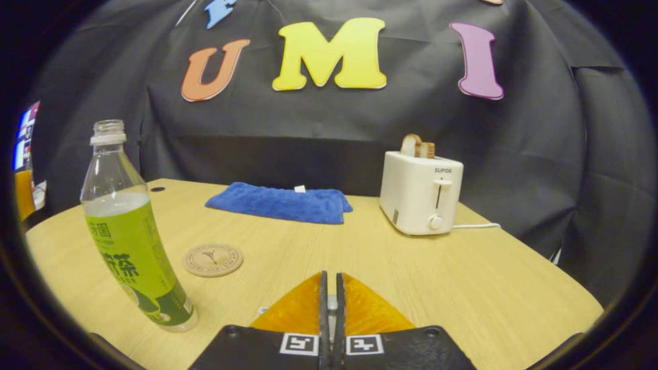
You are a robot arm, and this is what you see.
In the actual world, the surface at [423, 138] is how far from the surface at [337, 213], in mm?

approx. 349 millimeters

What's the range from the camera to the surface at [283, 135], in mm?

approx. 640 millimeters

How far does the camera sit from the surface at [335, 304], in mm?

approx. 103 millimeters

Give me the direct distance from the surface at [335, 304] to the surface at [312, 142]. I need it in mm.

approx. 576 millimeters

